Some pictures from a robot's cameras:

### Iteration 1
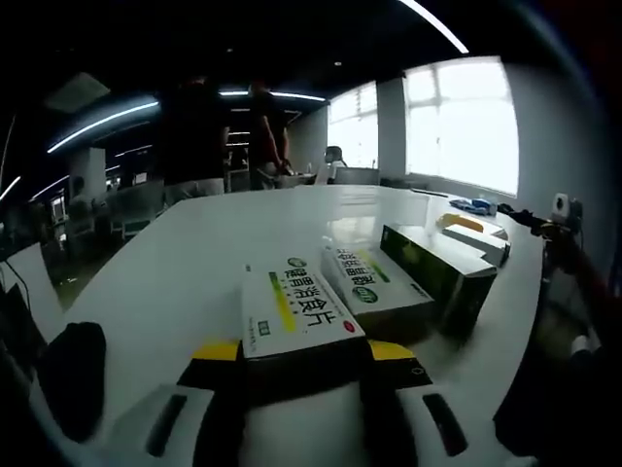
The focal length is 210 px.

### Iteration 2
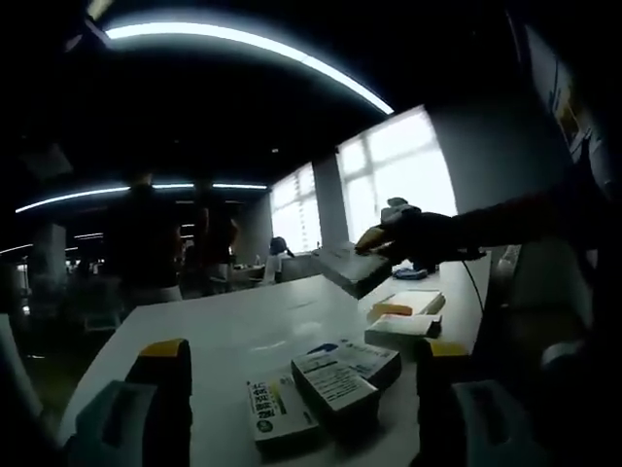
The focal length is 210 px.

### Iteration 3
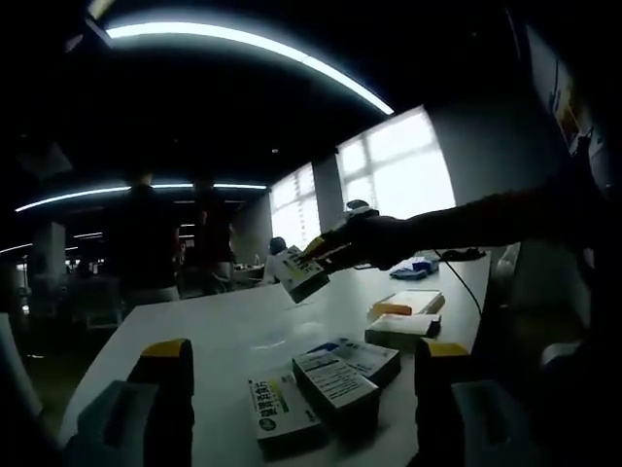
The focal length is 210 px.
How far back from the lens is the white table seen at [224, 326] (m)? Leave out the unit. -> 0.55
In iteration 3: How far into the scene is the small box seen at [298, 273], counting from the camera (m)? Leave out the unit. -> 0.31
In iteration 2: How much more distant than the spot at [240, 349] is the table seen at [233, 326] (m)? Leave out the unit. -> 0.16
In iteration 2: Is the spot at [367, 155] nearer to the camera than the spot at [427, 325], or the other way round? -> spot at [427, 325]
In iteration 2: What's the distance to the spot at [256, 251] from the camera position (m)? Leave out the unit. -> 5.89
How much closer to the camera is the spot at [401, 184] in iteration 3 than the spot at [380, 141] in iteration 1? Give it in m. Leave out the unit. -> 0.65
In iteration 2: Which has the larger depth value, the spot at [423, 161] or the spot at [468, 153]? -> spot at [423, 161]
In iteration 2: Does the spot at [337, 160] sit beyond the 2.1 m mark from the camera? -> yes
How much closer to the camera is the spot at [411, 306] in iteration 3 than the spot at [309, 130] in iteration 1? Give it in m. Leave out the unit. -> 4.89
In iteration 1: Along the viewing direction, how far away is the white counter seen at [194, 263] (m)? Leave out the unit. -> 0.25
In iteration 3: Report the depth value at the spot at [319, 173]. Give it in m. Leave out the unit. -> 3.87
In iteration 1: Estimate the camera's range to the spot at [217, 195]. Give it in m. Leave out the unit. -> 1.01
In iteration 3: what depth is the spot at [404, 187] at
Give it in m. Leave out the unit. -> 2.55
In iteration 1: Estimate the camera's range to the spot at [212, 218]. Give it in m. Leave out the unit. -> 0.50
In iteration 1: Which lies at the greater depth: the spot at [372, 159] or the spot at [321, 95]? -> spot at [321, 95]
